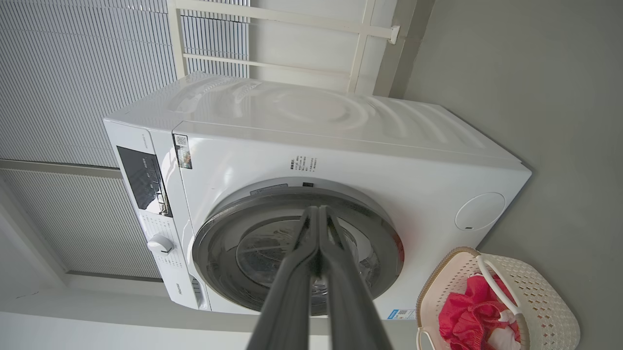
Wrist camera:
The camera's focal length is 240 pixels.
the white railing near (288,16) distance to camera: 0.99 metres
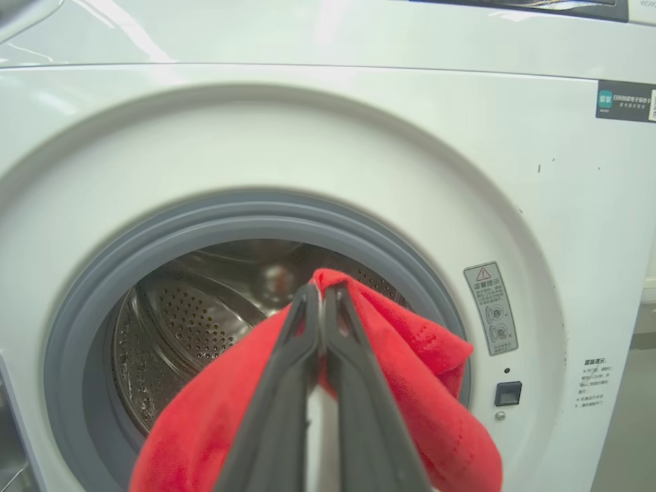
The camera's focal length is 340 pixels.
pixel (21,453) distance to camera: 0.22 metres
